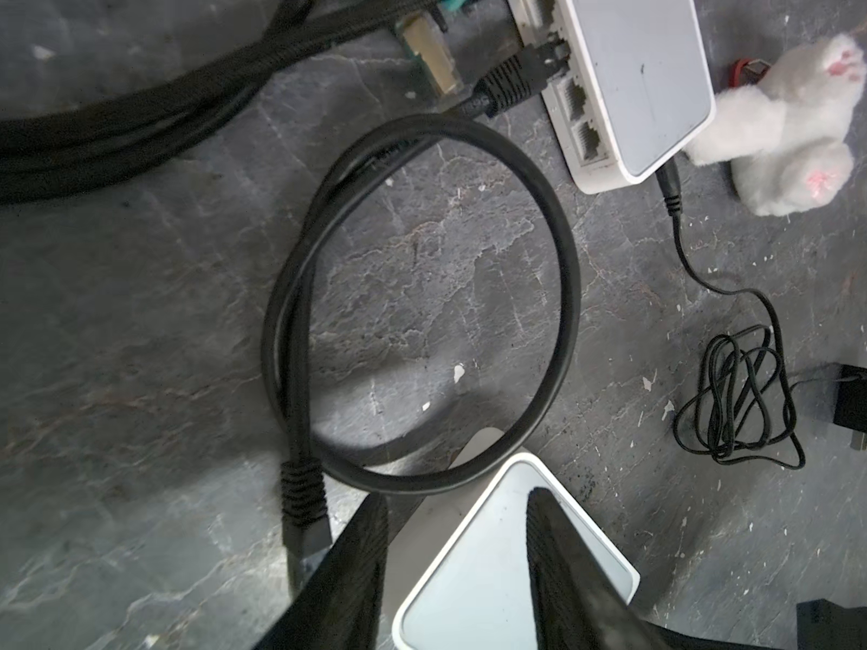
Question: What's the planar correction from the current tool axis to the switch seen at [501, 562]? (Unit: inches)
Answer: right: 0.6 inches, down: 1.7 inches

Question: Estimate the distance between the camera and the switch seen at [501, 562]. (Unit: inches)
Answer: 5.0 inches

